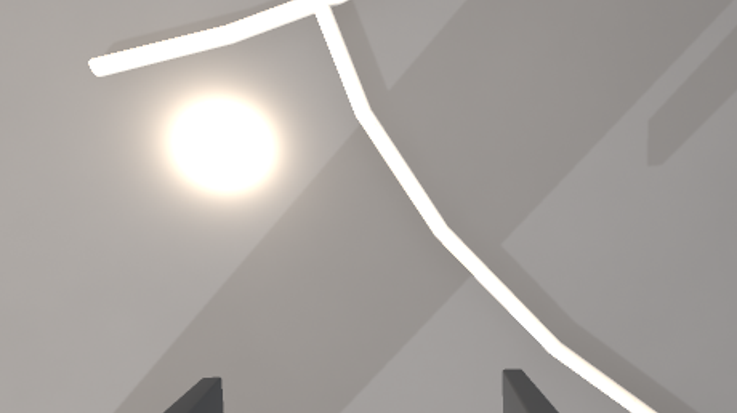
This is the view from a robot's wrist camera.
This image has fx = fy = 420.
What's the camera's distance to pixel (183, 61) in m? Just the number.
0.149
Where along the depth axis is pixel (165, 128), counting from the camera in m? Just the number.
0.150
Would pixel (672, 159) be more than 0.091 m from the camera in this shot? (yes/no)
Yes
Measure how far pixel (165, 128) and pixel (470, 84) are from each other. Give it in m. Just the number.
0.108
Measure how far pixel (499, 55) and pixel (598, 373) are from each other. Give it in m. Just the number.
0.122
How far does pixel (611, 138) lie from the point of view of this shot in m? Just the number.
0.148
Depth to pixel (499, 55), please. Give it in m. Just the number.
0.147
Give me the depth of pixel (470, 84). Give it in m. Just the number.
0.148
